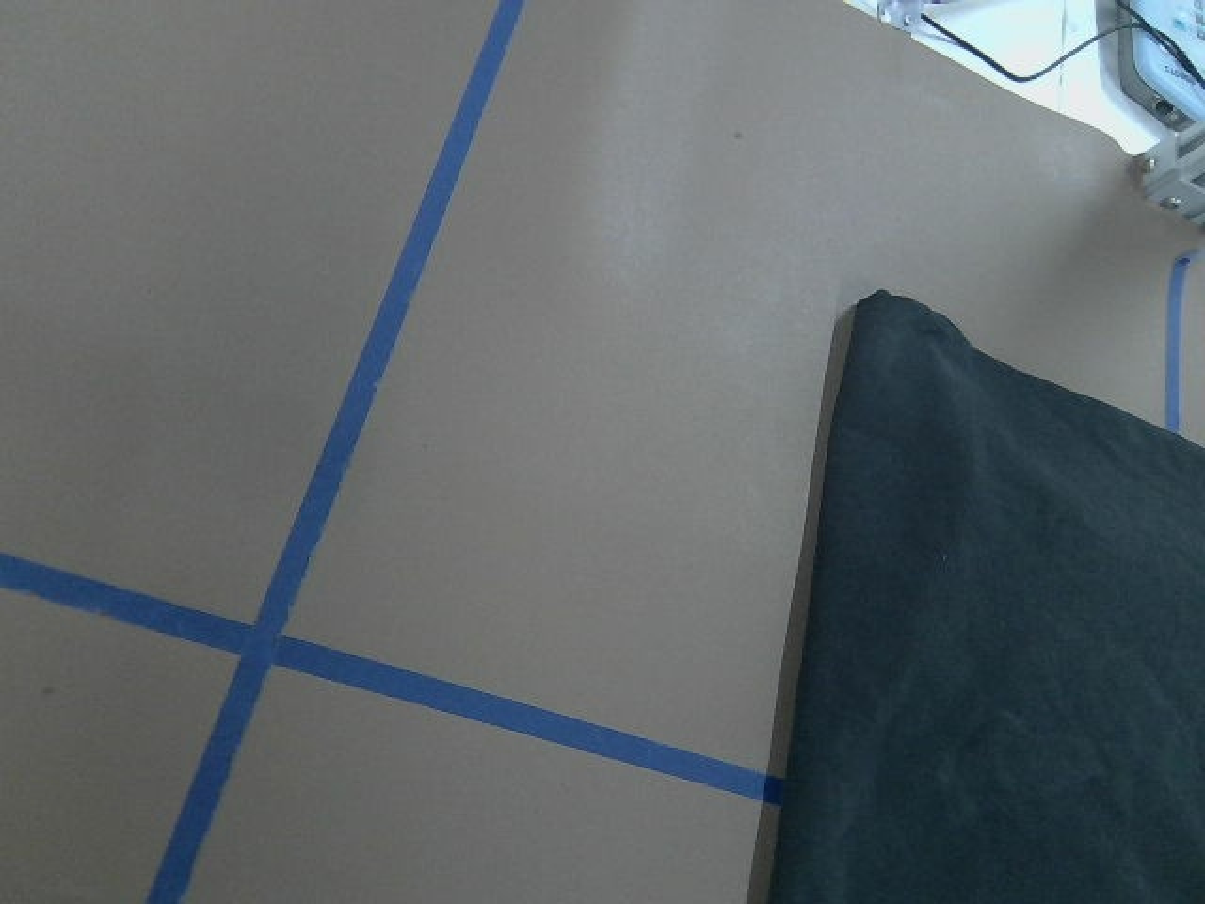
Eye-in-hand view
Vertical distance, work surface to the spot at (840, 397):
0.0 cm
